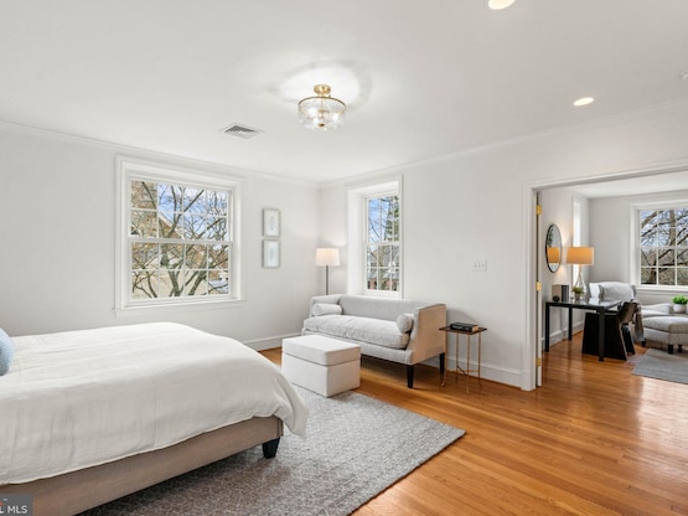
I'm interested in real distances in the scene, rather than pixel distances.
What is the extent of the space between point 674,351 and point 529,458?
4.33 m

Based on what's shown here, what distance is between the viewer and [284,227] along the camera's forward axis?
5560 millimetres

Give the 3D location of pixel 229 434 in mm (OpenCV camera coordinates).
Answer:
(-659, 1022, 2200)

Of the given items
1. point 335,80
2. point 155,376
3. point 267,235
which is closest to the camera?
point 155,376

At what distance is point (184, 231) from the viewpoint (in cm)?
473

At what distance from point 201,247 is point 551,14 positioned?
4272mm

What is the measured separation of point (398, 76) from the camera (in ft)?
8.22

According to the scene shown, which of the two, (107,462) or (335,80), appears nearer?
(107,462)

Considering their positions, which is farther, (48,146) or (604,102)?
(48,146)

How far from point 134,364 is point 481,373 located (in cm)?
332

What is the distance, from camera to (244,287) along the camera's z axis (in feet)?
16.7

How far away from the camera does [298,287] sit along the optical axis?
5.72m

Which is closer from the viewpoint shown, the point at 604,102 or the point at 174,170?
the point at 604,102

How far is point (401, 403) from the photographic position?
3341mm

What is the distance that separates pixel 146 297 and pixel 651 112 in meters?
5.17

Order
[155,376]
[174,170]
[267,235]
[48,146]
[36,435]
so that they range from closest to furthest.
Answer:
[36,435] < [155,376] < [48,146] < [174,170] < [267,235]

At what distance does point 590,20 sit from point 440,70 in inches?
31.7

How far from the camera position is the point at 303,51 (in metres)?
2.22

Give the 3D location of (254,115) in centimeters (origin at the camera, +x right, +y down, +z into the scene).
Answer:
(-76, -120, 323)

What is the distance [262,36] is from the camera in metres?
2.08

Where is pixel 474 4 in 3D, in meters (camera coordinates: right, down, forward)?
(0.61, -1.19, 1.79)

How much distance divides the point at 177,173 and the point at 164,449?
341cm

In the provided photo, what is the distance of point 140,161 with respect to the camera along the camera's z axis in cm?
419
